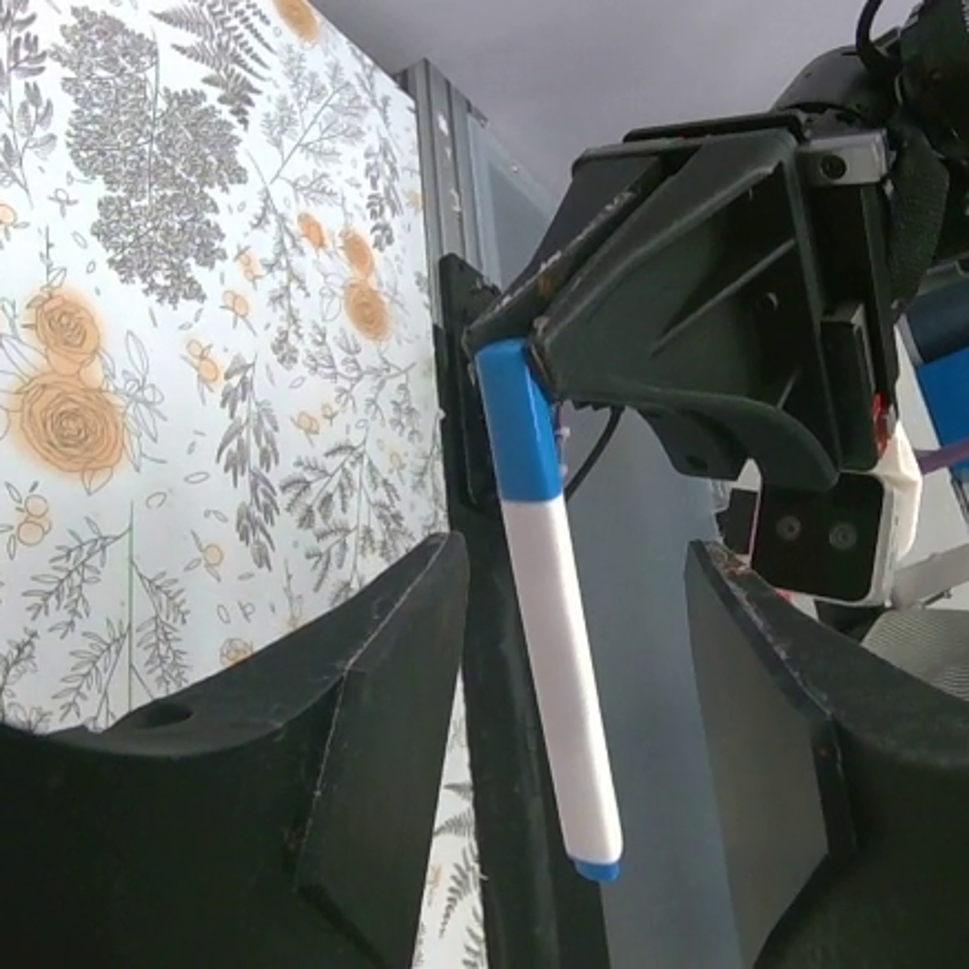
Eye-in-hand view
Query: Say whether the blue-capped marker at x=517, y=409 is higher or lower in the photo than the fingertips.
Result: higher
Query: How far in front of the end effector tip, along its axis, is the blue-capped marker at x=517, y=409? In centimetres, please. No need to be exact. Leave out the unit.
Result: 3
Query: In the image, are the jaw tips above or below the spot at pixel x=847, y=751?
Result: above
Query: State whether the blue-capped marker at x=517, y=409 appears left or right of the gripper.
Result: left
